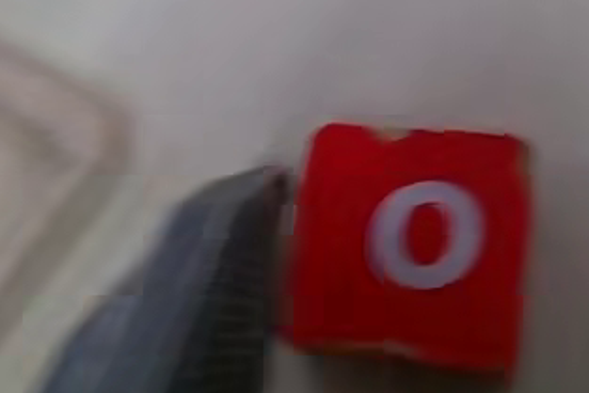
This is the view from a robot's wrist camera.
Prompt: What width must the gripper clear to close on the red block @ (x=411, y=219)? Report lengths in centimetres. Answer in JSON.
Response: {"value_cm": 2.9}

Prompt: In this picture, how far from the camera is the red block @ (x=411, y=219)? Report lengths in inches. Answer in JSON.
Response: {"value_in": 3.7}

